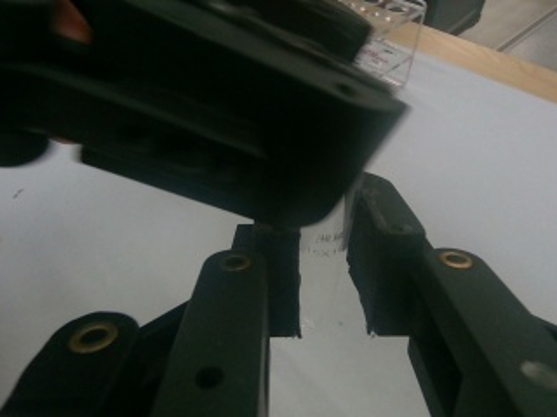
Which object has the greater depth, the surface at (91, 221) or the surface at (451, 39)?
surface at (451, 39)

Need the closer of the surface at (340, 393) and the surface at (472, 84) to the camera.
surface at (340, 393)

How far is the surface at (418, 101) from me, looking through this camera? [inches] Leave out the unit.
13

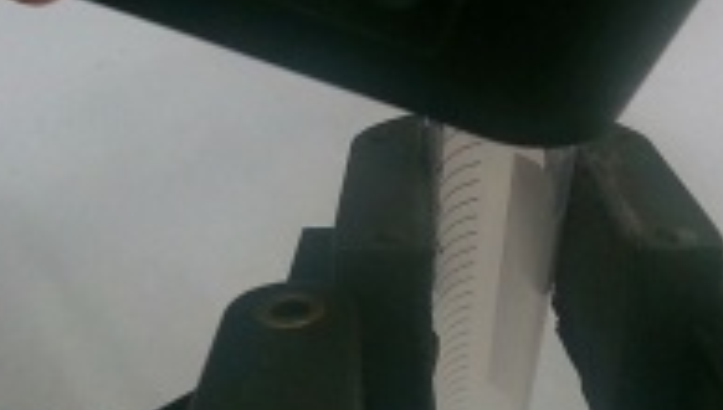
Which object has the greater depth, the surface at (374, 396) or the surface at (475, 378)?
surface at (475, 378)

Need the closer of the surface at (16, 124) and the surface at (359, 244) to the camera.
surface at (359, 244)

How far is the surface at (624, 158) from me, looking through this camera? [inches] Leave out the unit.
4

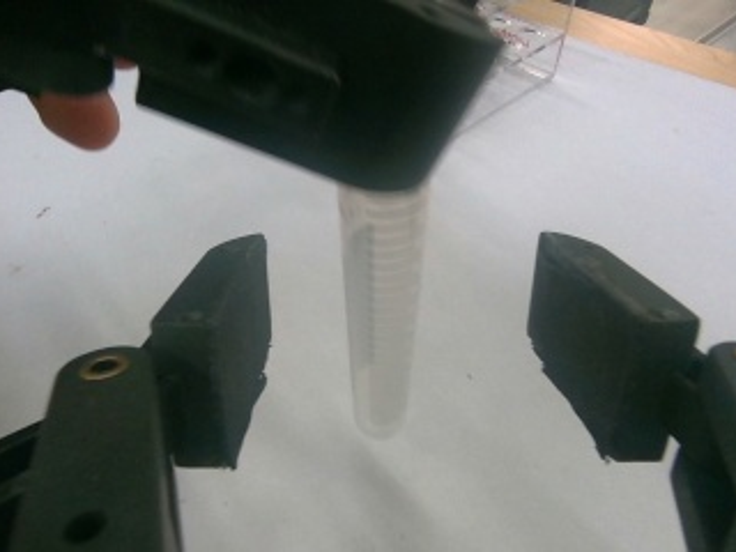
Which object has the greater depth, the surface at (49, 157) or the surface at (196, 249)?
surface at (49, 157)

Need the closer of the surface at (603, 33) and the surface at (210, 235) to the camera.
surface at (210, 235)

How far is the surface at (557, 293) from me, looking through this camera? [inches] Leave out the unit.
4

